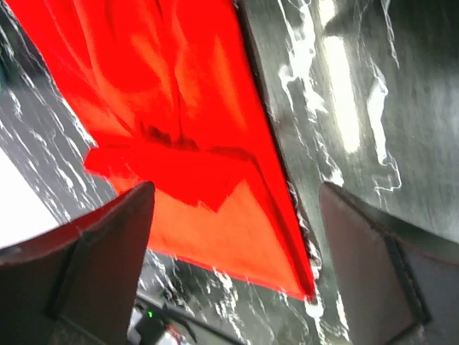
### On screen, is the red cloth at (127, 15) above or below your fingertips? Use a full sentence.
In the photo, the red cloth at (127, 15) is above the fingertips.

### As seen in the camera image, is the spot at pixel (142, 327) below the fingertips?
Yes.

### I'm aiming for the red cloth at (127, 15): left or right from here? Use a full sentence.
To bring the tool in line with the red cloth at (127, 15), nudge it left.

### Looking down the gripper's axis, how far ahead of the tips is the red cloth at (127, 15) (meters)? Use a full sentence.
Counting only the direction the gripper points, the red cloth at (127, 15) is ahead of the jaw tips by 0.139 meters.

